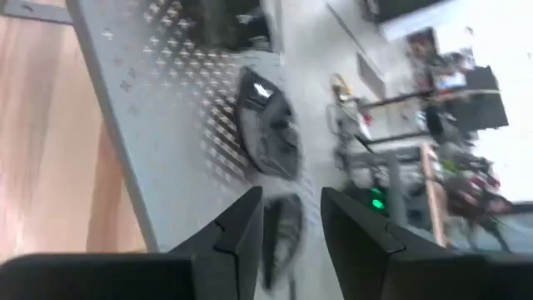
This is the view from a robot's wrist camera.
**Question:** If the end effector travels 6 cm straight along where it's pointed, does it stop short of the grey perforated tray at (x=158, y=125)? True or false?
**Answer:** True.

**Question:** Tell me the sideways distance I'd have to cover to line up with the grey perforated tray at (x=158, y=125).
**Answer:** 3.3 in to the left, more or less.

